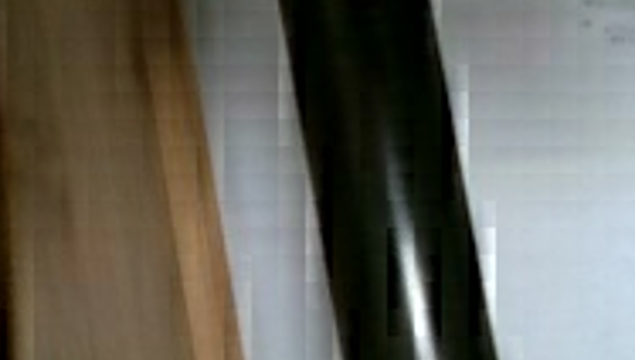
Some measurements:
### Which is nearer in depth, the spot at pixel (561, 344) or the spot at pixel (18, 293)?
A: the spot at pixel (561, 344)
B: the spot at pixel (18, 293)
B

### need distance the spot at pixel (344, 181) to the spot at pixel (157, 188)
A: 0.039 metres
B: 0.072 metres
B

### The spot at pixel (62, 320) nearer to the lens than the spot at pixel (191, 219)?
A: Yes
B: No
A

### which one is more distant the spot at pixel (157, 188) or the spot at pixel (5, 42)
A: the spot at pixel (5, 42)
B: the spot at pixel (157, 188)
B

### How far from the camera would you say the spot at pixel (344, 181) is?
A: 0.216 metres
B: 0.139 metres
B

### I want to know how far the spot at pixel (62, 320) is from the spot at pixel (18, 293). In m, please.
0.015 metres

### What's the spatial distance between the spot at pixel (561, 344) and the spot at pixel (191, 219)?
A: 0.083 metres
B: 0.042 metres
A

